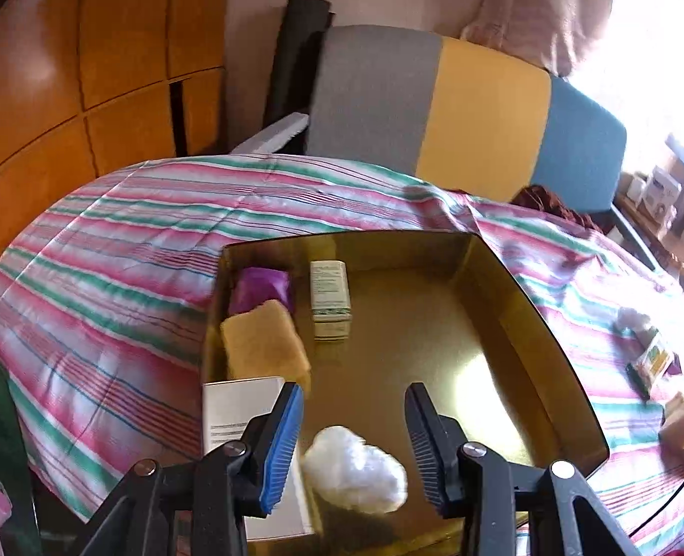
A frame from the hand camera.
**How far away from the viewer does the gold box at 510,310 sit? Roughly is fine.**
The camera is 0.27 metres from the gold box at 510,310.

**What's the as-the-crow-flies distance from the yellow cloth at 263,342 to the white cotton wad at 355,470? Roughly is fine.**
They're about 0.11 metres apart.

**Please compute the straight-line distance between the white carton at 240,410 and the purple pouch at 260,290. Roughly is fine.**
They're about 0.13 metres apart.

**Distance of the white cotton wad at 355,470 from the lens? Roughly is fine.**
Its depth is about 0.15 metres.

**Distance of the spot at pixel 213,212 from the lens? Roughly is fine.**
0.41 metres from the camera.

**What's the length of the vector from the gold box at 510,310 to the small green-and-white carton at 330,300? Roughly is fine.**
Somewhere around 0.18 metres.

